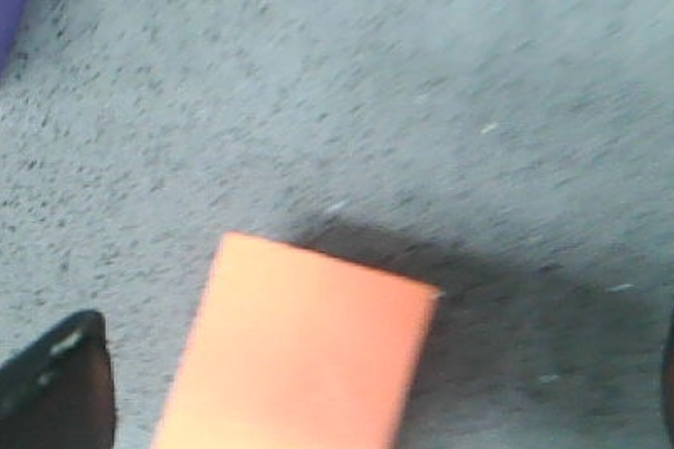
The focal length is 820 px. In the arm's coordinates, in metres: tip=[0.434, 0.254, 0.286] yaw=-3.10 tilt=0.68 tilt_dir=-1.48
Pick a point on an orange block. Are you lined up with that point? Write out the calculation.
Orange block: pixel (282, 412)
Spot straight below the gripper: (425, 392)
Gap right in the image ≈ -0.035 m
Gap up in the image ≈ -0.006 m
Image right, in the arm's axes = (cos(yaw), sin(yaw)) = (cos(-3.10), sin(-3.10)) = (-0.999, -0.042)
Image up, in the arm's axes = (-sin(yaw), cos(yaw)) = (0.042, -0.999)
Move = gap right × image right + gap up × image up = -0.035 × (-0.999, -0.042) + (-0.006) × (0.042, -0.999) = (0.035, 0.007) m
Goal = tip + move = (0.434, 0.254) + (0.035, 0.007) = (0.469, 0.261) m
Length of the move = √(0.035² + 0.007²) = 0.036 m
Lined up (within 0.02 m)? 0.036 ≥ 0.02, so no
